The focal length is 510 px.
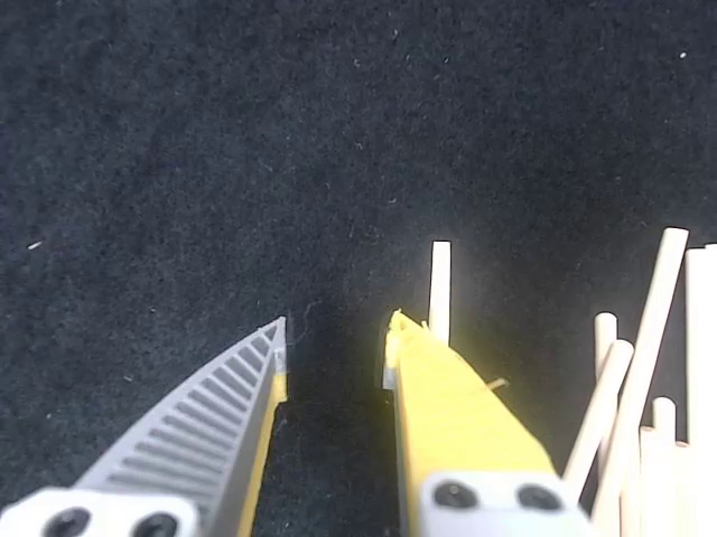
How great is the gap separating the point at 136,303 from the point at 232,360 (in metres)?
0.038

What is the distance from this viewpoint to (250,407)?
3.83 inches

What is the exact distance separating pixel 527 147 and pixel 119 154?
107mm

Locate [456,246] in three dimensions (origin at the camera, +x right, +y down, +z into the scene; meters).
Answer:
(0.031, -0.004, 0.140)

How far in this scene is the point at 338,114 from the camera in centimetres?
13.4

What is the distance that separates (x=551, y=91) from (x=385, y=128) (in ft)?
0.155

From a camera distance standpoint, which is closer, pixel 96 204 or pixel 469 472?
pixel 469 472

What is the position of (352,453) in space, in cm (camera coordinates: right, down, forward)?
(0.2, 5.3, 14.0)

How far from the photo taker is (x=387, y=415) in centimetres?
14.0

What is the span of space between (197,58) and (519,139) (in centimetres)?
8.7

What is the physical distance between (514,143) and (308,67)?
5.9 centimetres

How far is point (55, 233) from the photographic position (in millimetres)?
128

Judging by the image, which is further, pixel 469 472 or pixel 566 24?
pixel 566 24

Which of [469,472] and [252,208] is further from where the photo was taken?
[252,208]

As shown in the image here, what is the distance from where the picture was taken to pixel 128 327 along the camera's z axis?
0.131 m

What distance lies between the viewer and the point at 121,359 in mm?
131

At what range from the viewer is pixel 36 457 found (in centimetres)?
13.0

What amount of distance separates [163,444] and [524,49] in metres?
0.129

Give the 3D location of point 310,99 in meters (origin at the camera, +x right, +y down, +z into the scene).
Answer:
(-0.009, -0.042, 0.133)

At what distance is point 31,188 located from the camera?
12.7cm

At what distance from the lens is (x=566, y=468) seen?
147 mm
